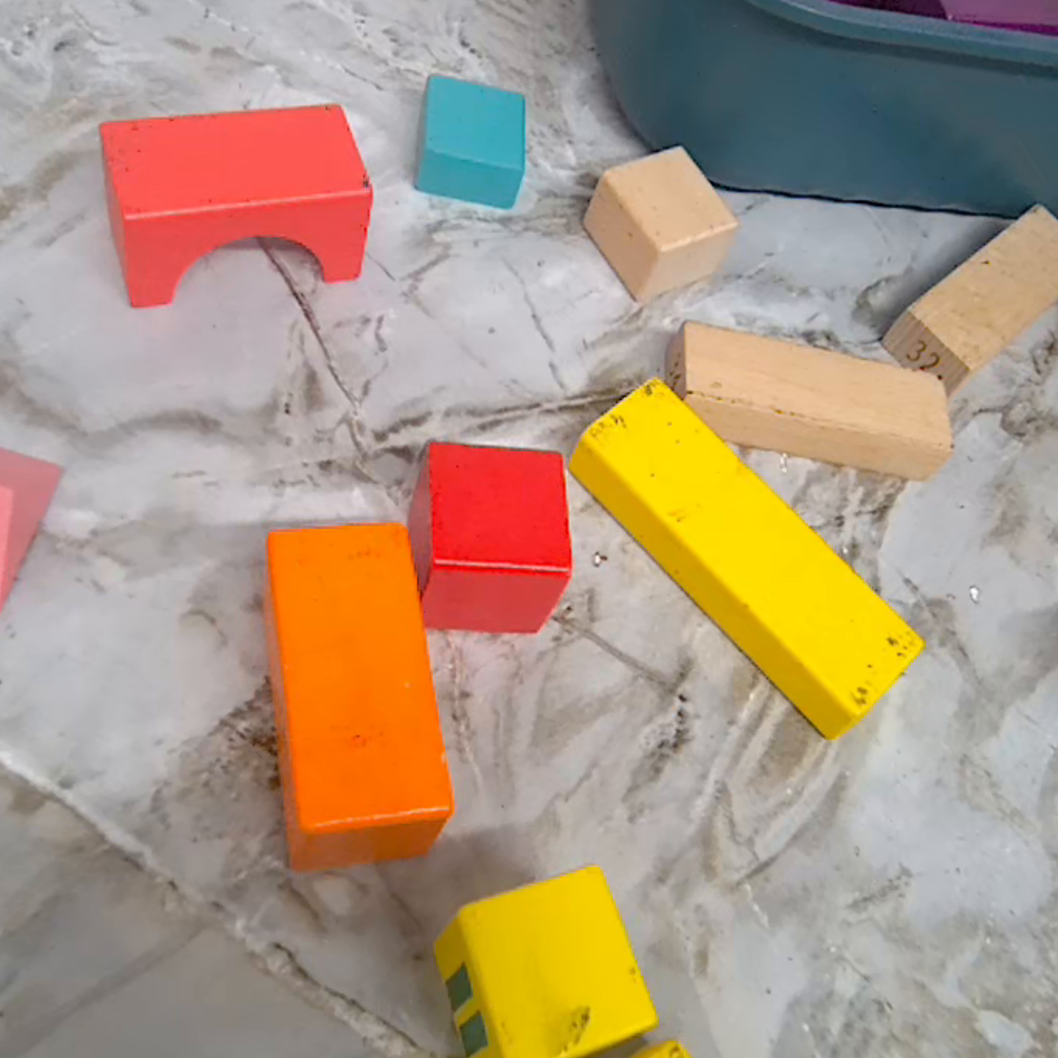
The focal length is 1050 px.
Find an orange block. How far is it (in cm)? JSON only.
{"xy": [356, 695], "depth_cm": 19.1}
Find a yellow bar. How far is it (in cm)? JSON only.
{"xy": [743, 554], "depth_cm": 23.9}
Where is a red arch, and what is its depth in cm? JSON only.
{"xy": [231, 196], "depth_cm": 23.3}
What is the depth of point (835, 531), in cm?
26.7
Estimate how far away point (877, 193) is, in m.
0.315
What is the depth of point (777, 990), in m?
0.215
